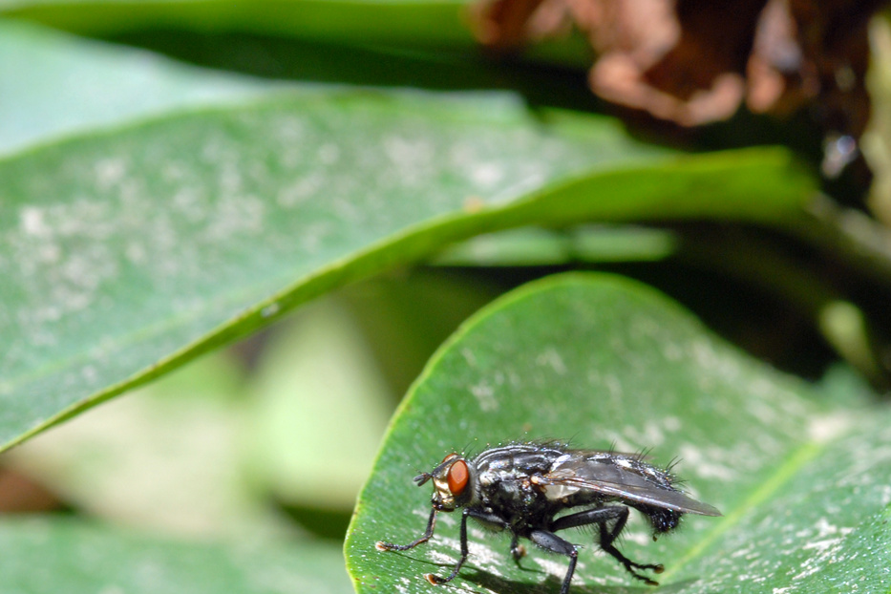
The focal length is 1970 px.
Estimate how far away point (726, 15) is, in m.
0.082
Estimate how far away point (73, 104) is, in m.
0.094
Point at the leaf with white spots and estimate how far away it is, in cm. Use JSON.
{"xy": [717, 570], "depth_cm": 6.7}
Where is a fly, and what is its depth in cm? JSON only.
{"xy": [554, 504], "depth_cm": 7.7}
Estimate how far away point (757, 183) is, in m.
0.081
